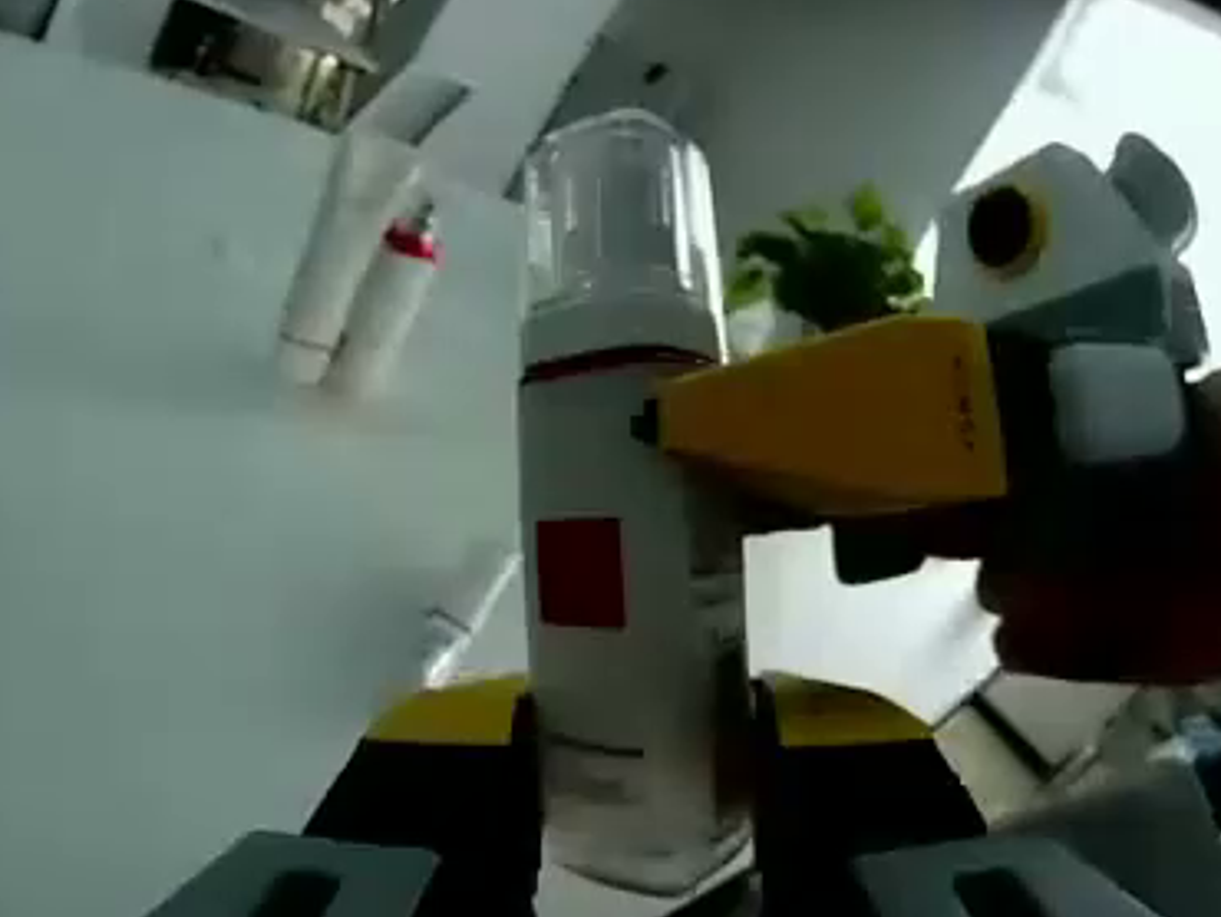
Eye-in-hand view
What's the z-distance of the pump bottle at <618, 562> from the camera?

86 millimeters

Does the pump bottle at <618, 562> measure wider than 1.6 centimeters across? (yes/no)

yes

